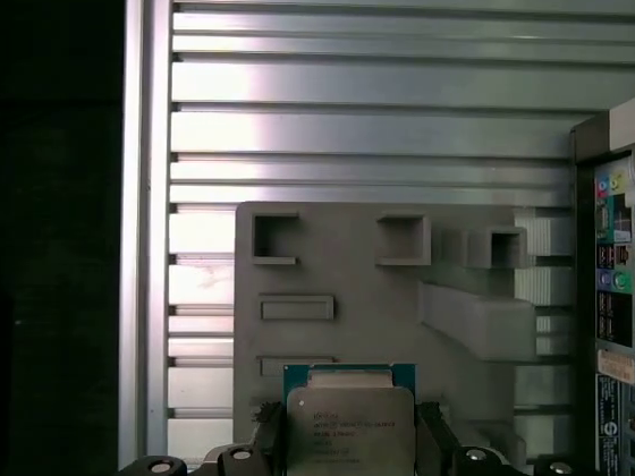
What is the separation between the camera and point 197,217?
348mm

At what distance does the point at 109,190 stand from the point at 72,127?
0.192m

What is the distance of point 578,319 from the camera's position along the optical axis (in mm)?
336

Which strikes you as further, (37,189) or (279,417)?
(37,189)

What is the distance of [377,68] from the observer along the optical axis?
354 millimetres

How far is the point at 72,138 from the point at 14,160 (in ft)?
0.523

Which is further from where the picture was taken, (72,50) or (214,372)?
(72,50)

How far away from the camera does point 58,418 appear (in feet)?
3.764

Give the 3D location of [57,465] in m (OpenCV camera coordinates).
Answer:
(-0.674, 0.589, 1.149)

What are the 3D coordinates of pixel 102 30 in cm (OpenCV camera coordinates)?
(-56.2, -54.4, 117.6)

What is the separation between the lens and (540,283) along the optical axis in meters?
0.352

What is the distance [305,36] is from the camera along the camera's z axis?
0.354 metres

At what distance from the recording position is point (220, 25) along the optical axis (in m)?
0.353

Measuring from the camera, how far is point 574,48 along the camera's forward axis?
357 millimetres

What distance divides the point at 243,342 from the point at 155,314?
0.071m

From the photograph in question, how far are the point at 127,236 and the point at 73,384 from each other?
1.013 m

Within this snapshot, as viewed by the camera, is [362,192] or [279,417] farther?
[362,192]
